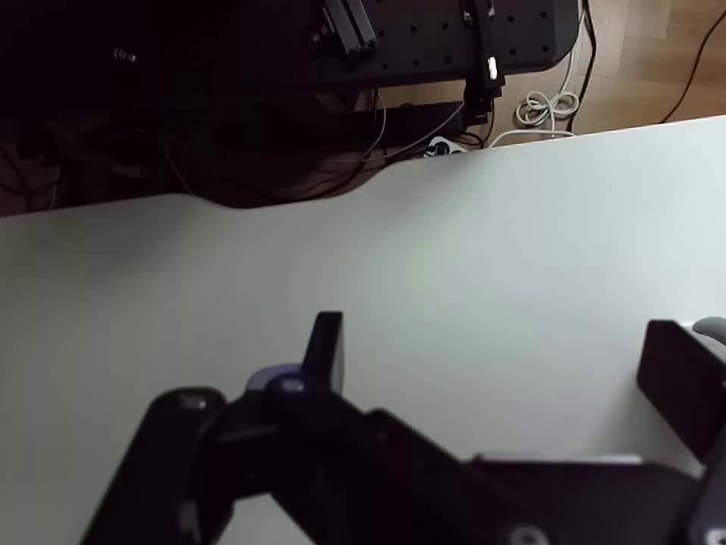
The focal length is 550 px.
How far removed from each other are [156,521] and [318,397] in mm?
39

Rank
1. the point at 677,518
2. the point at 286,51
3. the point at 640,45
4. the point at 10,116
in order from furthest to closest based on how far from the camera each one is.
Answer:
1. the point at 640,45
2. the point at 10,116
3. the point at 286,51
4. the point at 677,518

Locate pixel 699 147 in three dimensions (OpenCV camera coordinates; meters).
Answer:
(0.365, -0.136, 0.585)

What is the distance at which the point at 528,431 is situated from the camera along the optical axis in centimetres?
63.6

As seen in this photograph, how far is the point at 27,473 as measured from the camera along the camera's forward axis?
27.76 inches

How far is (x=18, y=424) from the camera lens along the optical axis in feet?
2.294

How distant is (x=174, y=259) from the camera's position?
0.656 meters

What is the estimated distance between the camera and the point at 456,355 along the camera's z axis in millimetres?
634

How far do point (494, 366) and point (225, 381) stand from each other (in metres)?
0.317

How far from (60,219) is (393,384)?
433 millimetres

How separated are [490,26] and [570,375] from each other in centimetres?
38.3

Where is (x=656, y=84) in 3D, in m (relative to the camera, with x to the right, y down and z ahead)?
(0.815, -0.523, 1.508)

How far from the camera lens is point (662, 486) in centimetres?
8.8

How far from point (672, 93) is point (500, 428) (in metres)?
1.307

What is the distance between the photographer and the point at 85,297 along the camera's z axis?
672mm

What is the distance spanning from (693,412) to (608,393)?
1.779ft

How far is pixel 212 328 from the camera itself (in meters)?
0.660

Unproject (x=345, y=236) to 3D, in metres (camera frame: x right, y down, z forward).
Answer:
(-0.019, -0.041, 0.633)

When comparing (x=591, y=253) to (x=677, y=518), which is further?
(x=591, y=253)

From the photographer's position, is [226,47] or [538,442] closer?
[226,47]

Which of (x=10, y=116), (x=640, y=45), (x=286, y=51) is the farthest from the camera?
(x=640, y=45)

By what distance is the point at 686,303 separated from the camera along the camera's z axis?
603 mm
